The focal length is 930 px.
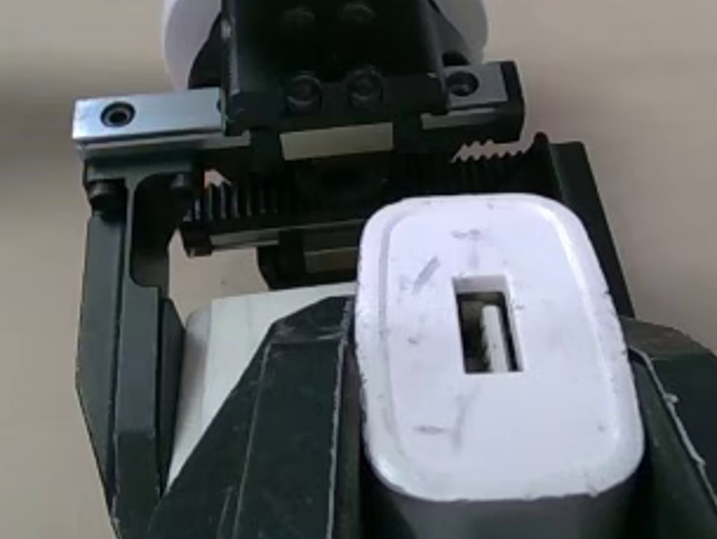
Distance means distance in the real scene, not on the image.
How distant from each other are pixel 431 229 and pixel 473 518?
0.099ft

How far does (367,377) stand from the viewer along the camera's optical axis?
7.7 cm

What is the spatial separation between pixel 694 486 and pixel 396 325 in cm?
2.8

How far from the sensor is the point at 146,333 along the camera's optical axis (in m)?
0.145

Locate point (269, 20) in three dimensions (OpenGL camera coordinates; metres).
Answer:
(-0.015, 0.043, -0.159)

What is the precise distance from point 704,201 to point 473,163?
0.310 ft

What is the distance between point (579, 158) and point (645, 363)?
9.1 centimetres

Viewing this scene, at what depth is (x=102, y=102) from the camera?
160 millimetres

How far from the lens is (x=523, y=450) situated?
0.233 ft

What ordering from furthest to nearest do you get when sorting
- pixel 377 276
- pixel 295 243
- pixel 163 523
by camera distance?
1. pixel 295 243
2. pixel 377 276
3. pixel 163 523

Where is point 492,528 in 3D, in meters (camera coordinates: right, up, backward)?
(0.010, -0.020, -0.071)

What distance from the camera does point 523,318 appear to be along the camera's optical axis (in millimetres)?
80

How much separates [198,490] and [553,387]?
0.095ft

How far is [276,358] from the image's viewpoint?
0.262ft

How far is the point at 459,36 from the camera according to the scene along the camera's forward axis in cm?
18.5

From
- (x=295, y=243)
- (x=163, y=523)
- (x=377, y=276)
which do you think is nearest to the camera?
(x=163, y=523)

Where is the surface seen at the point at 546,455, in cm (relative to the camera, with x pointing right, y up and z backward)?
(1.4, -1.4, -7.1)

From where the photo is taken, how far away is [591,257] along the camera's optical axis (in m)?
0.087

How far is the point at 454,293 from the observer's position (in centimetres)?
8.6

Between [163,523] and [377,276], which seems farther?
[377,276]

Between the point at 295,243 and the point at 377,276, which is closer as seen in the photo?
the point at 377,276

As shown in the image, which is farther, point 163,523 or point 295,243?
point 295,243
